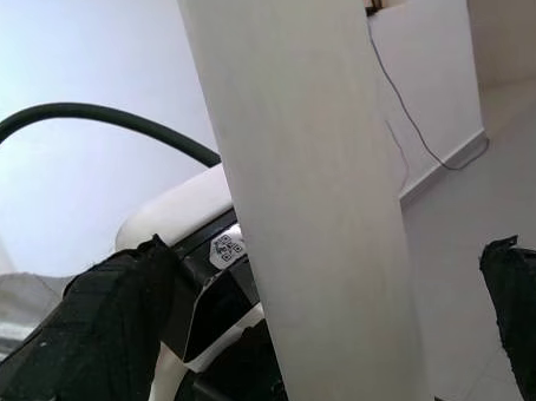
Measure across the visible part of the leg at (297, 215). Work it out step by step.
True size ≈ 2.8 cm
Opposite edges: (241, 227), (395, 196)
Size in pixels = sqrt((395 - 241)^2 + (227 - 196)^2) = 157 px
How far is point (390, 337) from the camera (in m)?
0.086
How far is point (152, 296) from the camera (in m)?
0.088
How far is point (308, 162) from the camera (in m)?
0.075
